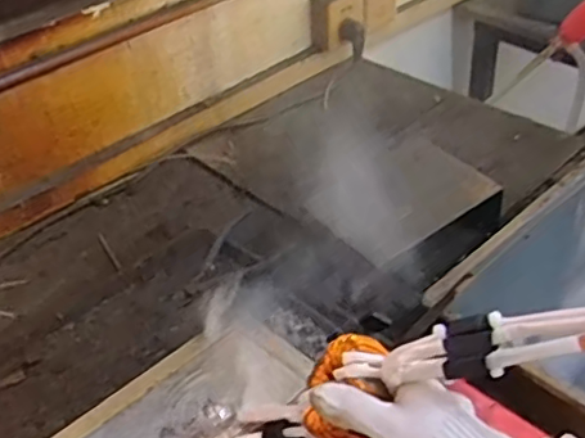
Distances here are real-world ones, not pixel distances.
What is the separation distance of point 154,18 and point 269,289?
1.649ft

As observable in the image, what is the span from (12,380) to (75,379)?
6.9cm

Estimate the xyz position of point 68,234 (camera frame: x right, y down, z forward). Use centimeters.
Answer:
(-29.7, 2.2, 100.8)

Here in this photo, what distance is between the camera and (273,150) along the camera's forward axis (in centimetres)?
110.2

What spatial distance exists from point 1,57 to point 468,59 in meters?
1.035

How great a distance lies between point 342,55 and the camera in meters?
1.278

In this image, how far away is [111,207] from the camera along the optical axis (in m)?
1.051

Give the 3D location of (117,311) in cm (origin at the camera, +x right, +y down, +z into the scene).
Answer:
(-20.0, 10.8, 86.1)

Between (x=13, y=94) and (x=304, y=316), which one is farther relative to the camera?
(x=13, y=94)

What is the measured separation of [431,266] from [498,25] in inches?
33.15

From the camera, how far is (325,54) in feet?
4.220

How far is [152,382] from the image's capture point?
67.3cm

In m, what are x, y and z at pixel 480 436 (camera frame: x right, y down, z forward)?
(0.119, 0.138, 0.455)

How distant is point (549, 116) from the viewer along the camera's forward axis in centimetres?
156.4

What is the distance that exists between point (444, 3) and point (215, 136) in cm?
63.6

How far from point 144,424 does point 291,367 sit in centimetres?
13.6

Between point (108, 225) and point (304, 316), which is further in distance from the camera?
point (108, 225)

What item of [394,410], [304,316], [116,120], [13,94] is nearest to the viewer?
[394,410]

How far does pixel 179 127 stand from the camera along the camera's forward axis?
1.164m

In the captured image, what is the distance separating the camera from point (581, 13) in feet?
4.213

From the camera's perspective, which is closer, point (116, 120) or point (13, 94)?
point (13, 94)

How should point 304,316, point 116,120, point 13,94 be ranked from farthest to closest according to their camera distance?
point 116,120, point 13,94, point 304,316

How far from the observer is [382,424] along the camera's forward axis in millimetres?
475
